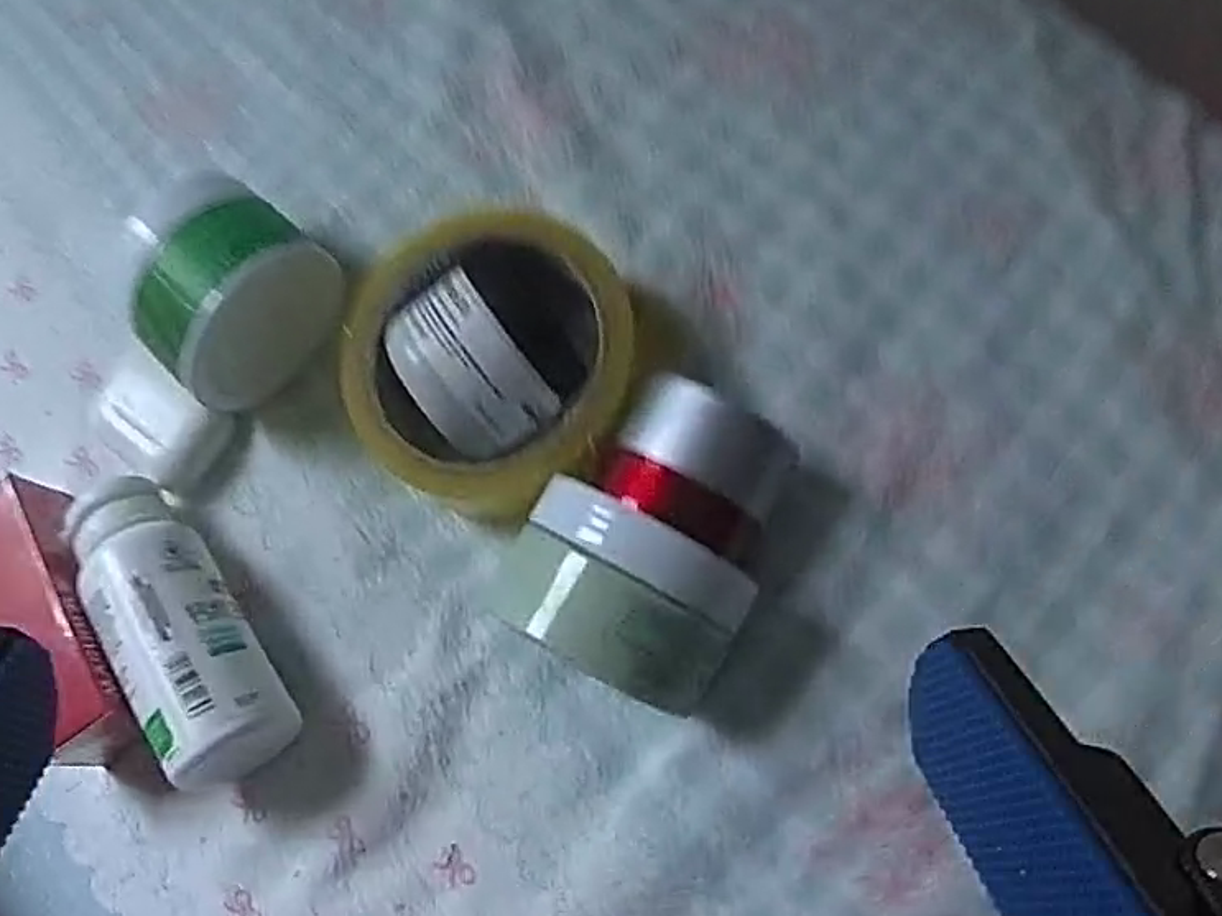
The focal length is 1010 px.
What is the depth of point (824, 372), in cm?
32.0
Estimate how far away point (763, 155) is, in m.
0.354
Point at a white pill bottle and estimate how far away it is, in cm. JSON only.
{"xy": [198, 680], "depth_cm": 30.3}
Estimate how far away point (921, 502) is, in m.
0.295
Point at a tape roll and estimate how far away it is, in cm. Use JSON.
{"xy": [490, 487], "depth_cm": 30.9}
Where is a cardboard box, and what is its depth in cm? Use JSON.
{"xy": [5, 546], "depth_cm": 33.3}
